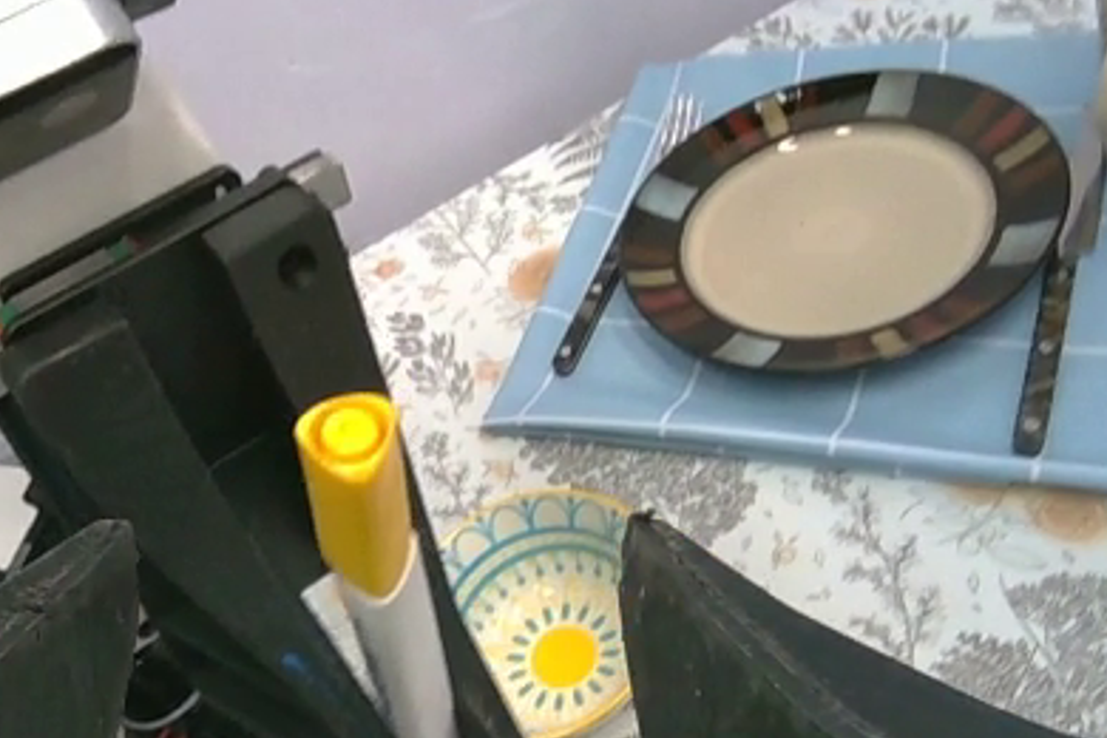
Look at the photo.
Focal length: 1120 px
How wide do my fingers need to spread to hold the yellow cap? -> 1.2 centimeters
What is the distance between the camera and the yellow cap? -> 13.2 centimeters
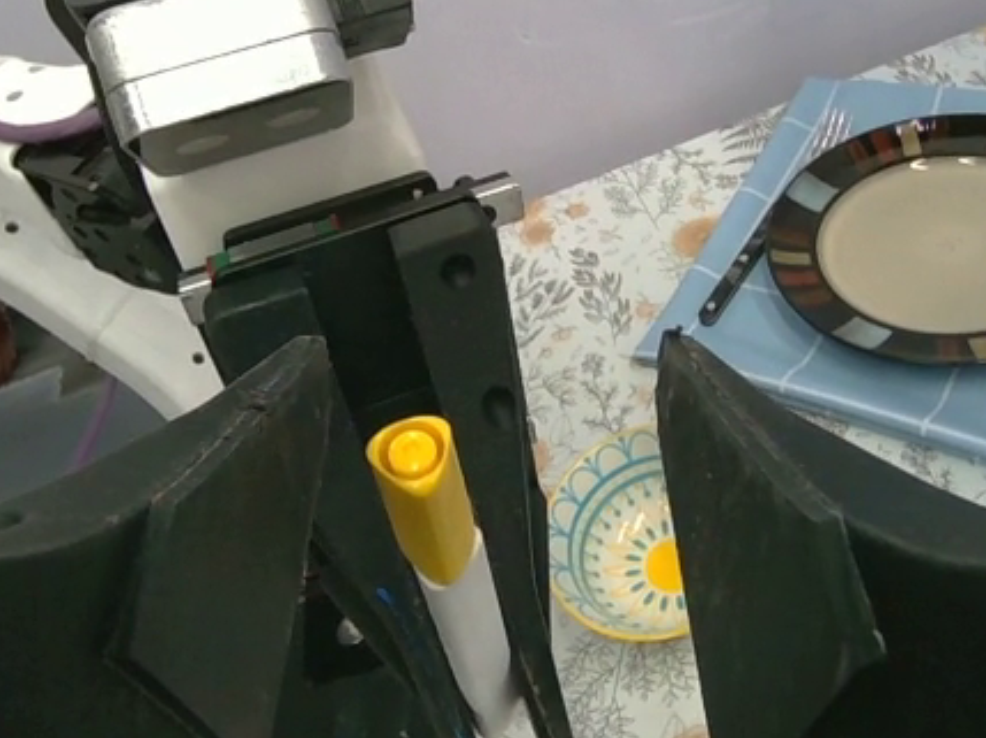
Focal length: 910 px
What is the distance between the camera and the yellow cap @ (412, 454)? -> 12.7 centimeters
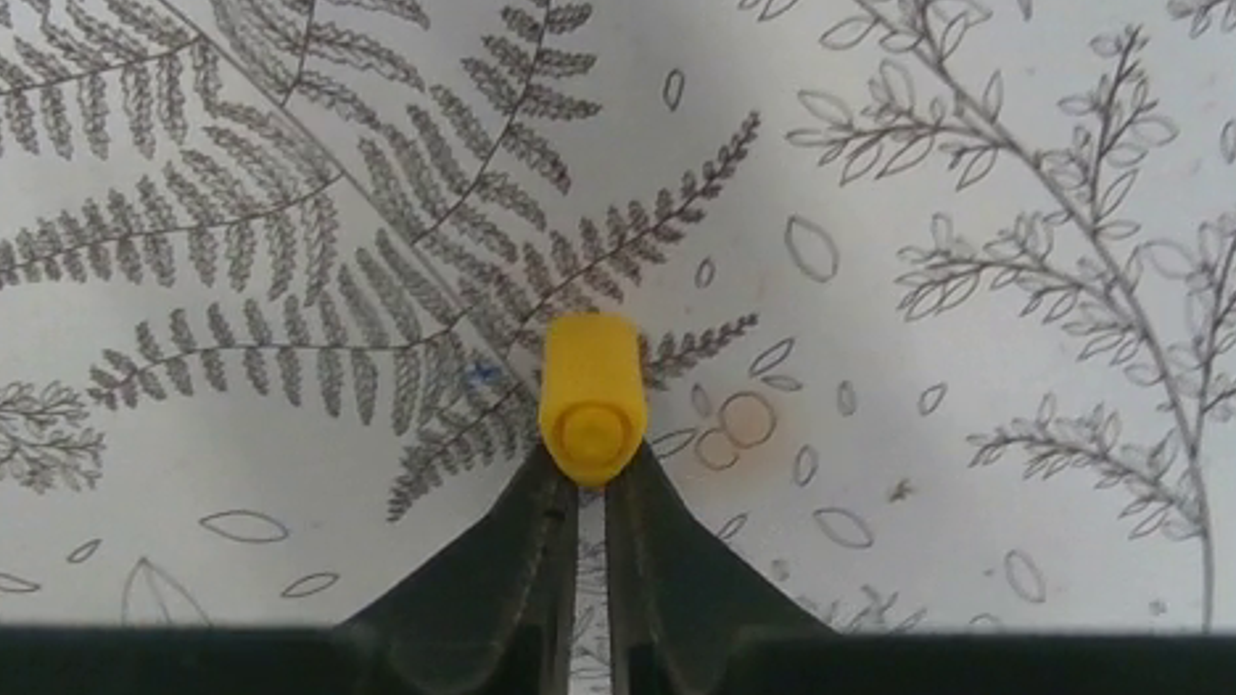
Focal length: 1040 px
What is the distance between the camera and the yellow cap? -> 13.2 centimeters
